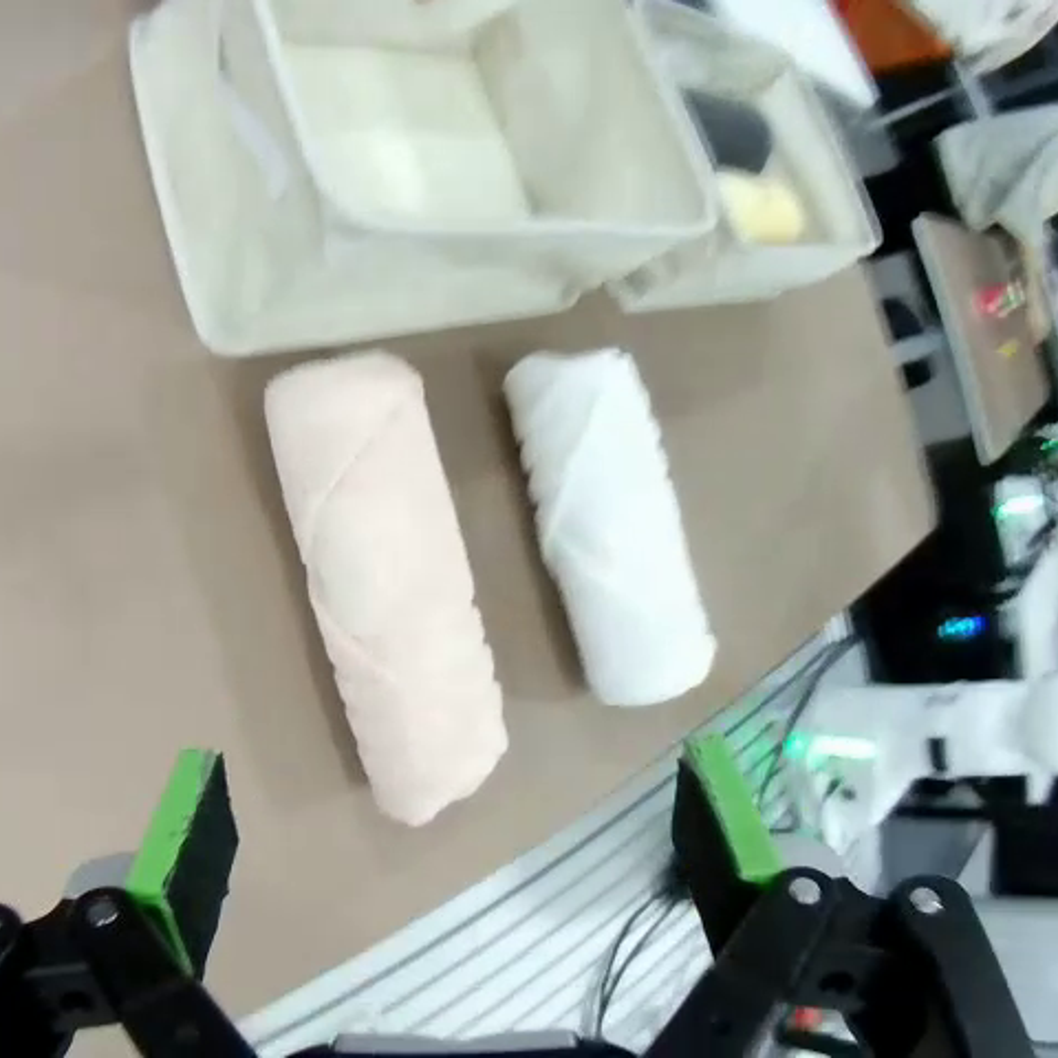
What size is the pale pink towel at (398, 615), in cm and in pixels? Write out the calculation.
Physical size ≈ 21.0 cm
Edge pixels: (332, 359), (447, 806)
Size in pixels = √((447 - 332)² + (806 - 359)²) = 462 px
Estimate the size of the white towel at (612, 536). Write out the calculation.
Physical size ≈ 20.1 cm
Edge pixels: (565, 358), (656, 701)
Size in pixels = √((656 - 565)² + (701 - 358)²) = 355 px
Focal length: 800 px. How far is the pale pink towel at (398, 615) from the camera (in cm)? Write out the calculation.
Distance from the camera = focal length × physical size / size in pixels = 800 × 21.0 / 462 = 36.4 cm
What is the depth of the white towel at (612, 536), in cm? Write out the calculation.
Distance from the camera = focal length × physical size / size in pixels = 800 × 20.1 / 355 = 45.3 cm
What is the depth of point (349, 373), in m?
0.35
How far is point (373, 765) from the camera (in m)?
0.36
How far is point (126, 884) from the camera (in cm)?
10.0
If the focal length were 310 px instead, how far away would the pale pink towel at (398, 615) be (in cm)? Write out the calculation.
Distance from the camera = focal length × physical size / size in pixels = 310 × 21.0 / 462 = 14.1 cm
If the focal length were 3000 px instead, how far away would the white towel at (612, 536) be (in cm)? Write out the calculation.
Distance from the camera = focal length × physical size / size in pixels = 3000 × 20.1 / 355 = 169.9 cm
